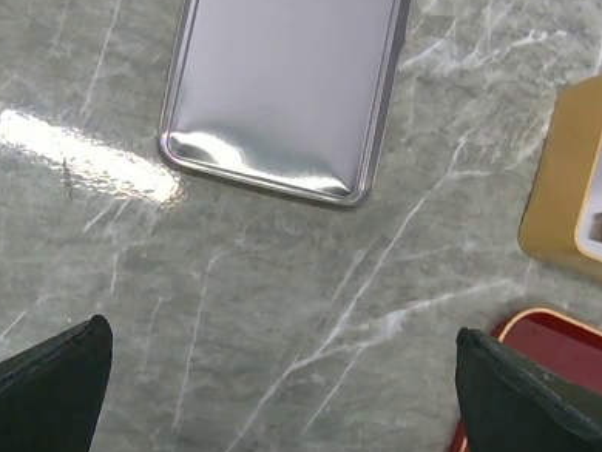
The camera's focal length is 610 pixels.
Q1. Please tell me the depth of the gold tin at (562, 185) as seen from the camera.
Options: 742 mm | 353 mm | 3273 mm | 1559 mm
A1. 353 mm

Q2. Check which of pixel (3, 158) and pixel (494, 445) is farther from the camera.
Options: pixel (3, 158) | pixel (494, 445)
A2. pixel (3, 158)

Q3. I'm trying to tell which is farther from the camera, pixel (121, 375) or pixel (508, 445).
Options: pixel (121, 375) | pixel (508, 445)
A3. pixel (121, 375)

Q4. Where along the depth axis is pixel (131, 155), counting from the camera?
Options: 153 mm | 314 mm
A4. 314 mm

